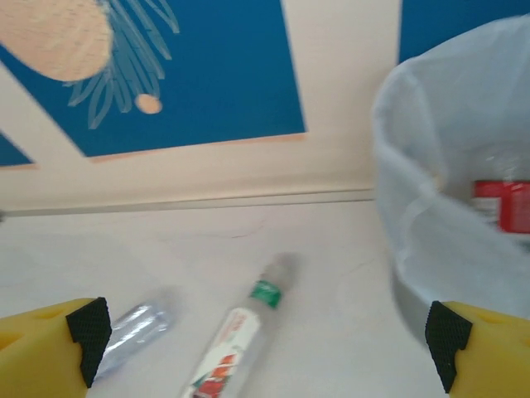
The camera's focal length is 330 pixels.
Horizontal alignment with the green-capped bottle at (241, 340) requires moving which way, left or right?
Left
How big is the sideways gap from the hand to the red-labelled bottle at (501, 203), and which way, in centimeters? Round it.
Right by 24 cm
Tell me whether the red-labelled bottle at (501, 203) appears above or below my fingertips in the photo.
Above
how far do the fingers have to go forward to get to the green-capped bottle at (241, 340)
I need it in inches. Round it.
8 in
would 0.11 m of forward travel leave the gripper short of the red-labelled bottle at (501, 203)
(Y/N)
Y
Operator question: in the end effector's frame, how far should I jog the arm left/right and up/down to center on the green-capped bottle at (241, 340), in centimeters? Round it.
Left by 3 cm, then down by 25 cm
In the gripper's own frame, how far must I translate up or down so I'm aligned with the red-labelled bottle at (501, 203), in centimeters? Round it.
Down by 8 cm
